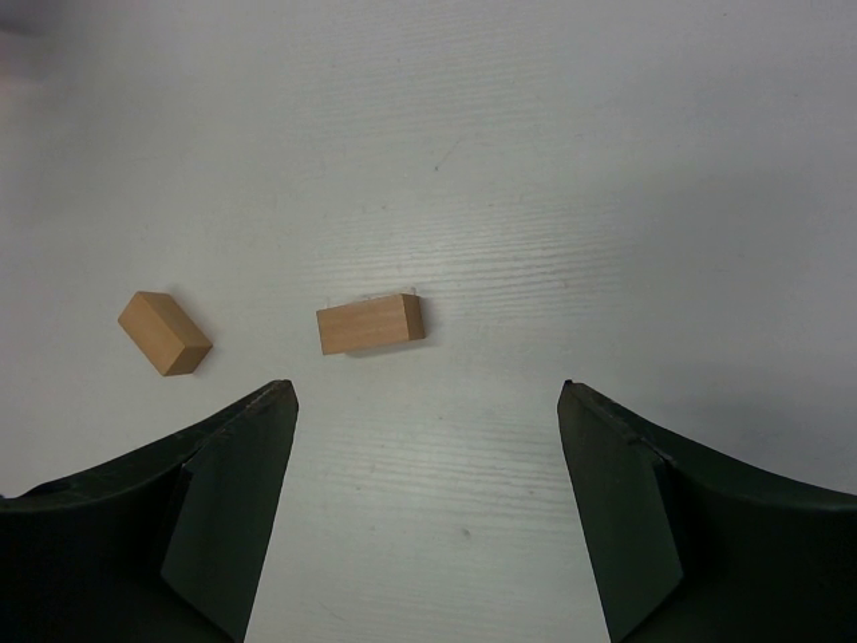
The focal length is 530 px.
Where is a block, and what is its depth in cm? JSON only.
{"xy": [153, 320], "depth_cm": 31.2}
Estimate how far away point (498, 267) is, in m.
0.273
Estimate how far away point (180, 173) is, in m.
0.337
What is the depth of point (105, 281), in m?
0.356
